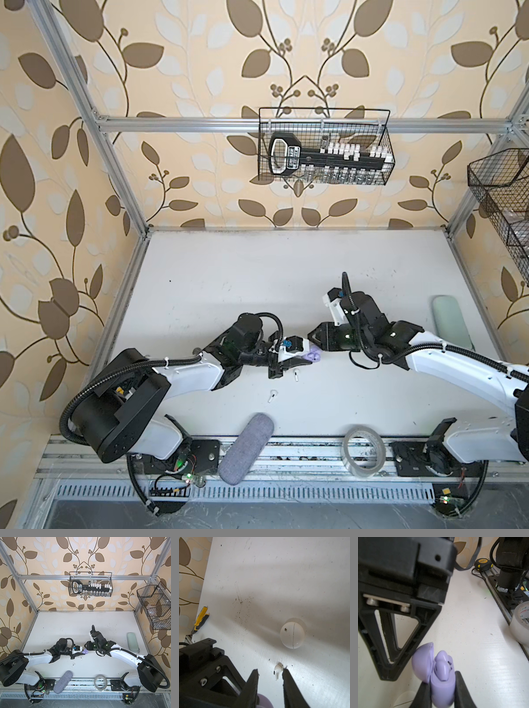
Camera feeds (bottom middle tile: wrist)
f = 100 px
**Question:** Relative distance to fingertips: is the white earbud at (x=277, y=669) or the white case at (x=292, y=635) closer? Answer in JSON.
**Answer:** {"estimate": "white case"}

